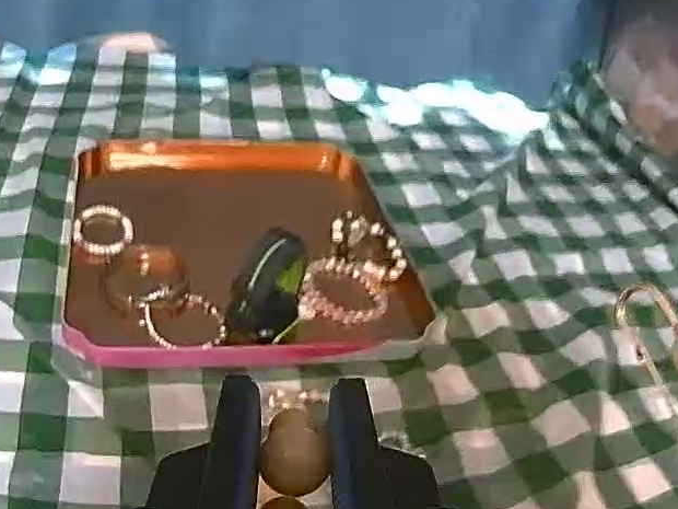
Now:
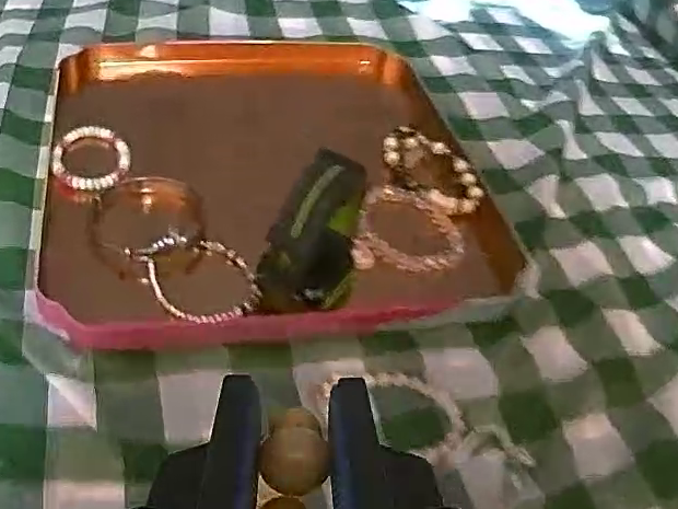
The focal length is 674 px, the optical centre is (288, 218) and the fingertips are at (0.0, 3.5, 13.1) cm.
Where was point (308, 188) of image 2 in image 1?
[261, 255]
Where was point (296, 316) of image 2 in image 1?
[253, 348]
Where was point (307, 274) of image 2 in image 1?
[261, 318]
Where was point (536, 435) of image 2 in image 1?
[430, 441]
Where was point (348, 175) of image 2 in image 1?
[289, 246]
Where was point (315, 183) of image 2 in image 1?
[266, 251]
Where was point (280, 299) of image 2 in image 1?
[241, 336]
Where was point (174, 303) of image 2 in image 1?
[163, 337]
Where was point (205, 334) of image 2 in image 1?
[185, 359]
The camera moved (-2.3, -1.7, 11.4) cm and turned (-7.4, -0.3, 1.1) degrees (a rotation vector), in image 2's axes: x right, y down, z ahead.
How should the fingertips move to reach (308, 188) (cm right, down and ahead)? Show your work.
In image 1: (261, 255)
Lens distortion: small
Corrected for the turn = (261, 255) rotated by (7.4, 0.3, -1.1) degrees = (264, 168)
Shift in x = 264 - 308 = -44 px
Pixels from centre = 264 - 288 = -24 px
Depth = (focal length * move right - pixels from centre * move ahead) / shift = (674 * (-2.3) - (-24) * 11.4) / (-44) = (-1550.2 - (-273.6)) / (-44) = -1276.6 / (-44) = 29.0 cm
Right of the camera = (x - centre x) * depth / focal length = (308 - 288) * 29.0 / 674 = 0.9 cm
Down from the camera = (y - centre y) * depth / focal length = (188 - 218) * 29.0 / 674 = -1.3 cm
From the fingertips = (right, down, depth) - fingertips = (0.9, -1.3, 29.0) - (0.0, 3.5, 13.1) = (0.9, -4.8, 15.9) cm
Would the fingertips close on that exact spot? no
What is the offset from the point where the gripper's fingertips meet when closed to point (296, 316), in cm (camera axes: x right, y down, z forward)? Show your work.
In image 1: (253, 348)
Lens distortion: small
Corrected for the turn = (253, 348) rotated by (7.4, 0.3, -1.1) degrees = (259, 260)
Shift in y = 260 - 316 = -56 px
Pixels from centre = 260 - 218 = 42 px
Depth = (focal length * move down - pixels from centre * move ahead) / shift = (674 * (-1.7) - 42 * 11.4) / (-56) = (-1145.8 - 478.8) / (-56) = -1624.6 / (-56) = 29.0 cm
Right of the camera = (x - centre x) * depth / focal length = (296 - 288) * 29.0 / 674 = 0.3 cm
Down from the camera = (y - centre y) * depth / focal length = (316 - 218) * 29.0 / 674 = 4.2 cm
From the fingertips = (right, down, depth) - fingertips = (0.3, 4.2, 29.0) - (0.0, 3.5, 13.1) = (0.3, 0.7, 15.9) cm
Would the fingertips close on that exact spot? no
